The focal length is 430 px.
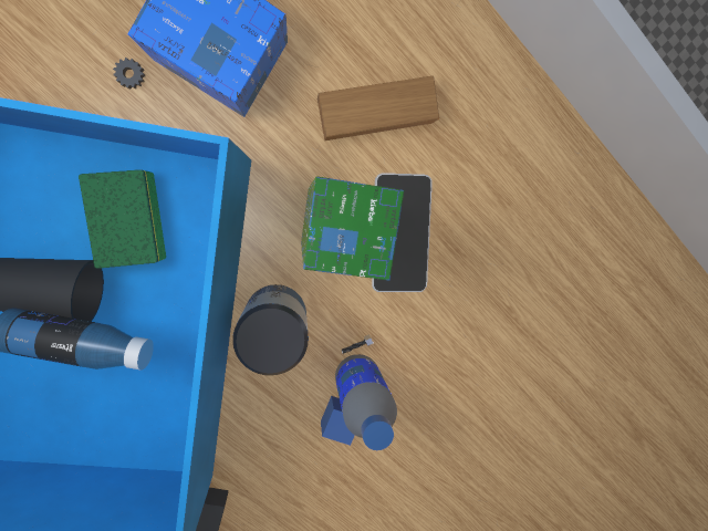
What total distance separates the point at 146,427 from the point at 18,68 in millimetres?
427

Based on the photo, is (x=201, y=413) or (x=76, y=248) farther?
(x=76, y=248)

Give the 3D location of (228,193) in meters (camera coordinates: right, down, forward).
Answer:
(-0.108, -0.062, 0.368)

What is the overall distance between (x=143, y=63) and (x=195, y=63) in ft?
0.343

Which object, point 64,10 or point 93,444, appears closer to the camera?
point 64,10

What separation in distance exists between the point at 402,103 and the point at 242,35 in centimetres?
18.1

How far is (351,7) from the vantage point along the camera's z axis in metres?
0.491

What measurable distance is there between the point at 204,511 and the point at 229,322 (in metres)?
0.234

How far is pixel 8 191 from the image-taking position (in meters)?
0.469

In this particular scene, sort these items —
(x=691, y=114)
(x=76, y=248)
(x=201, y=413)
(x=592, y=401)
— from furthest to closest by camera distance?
(x=592, y=401) > (x=76, y=248) > (x=691, y=114) > (x=201, y=413)

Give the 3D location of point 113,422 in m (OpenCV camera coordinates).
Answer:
(-0.291, 0.190, 0.518)

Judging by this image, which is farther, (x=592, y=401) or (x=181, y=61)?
(x=592, y=401)

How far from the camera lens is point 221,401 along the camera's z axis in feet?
1.752

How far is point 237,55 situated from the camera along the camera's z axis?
41.4cm

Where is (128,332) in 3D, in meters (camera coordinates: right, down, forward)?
(-0.266, 0.079, 0.506)

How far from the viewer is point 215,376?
1.453 feet

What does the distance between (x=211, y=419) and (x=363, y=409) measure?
0.168 m

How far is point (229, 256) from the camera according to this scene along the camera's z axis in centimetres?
42.7

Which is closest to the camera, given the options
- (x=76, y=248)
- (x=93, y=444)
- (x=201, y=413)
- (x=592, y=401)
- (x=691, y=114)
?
(x=201, y=413)

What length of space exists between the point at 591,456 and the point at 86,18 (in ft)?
2.767

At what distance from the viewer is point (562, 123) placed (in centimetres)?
54.3

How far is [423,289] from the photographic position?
541 mm

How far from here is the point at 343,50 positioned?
49.6 centimetres
